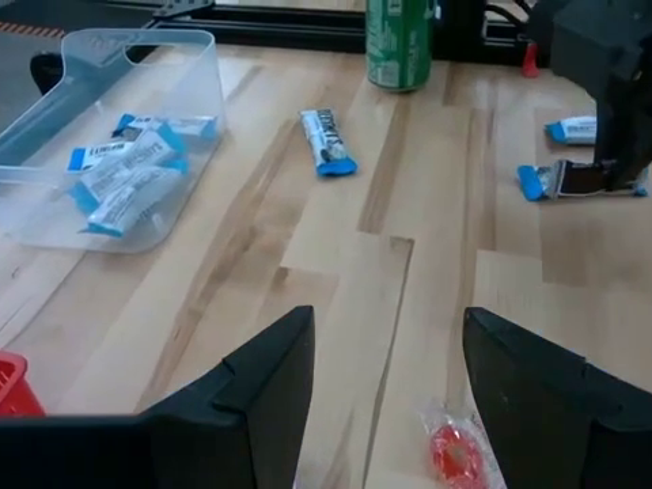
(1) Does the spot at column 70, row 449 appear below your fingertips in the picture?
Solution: yes
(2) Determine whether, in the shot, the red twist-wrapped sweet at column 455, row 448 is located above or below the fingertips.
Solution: below
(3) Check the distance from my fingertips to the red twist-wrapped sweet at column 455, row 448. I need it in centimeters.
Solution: 13.9
